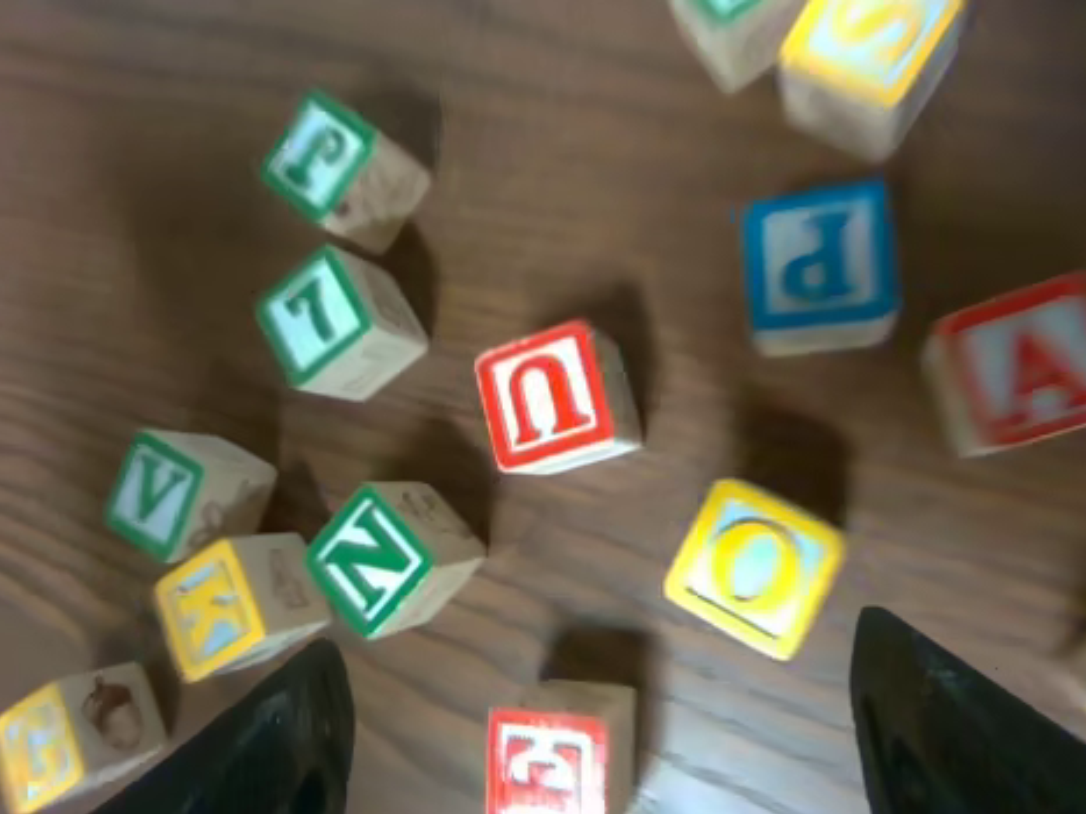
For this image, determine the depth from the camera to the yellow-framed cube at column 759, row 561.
That's 160 millimeters.
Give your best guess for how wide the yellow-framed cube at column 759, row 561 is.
31 millimeters or so.
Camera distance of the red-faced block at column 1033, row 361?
It's roughly 148 millimeters from the lens.
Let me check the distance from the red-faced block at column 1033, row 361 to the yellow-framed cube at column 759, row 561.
They're about 67 millimeters apart.
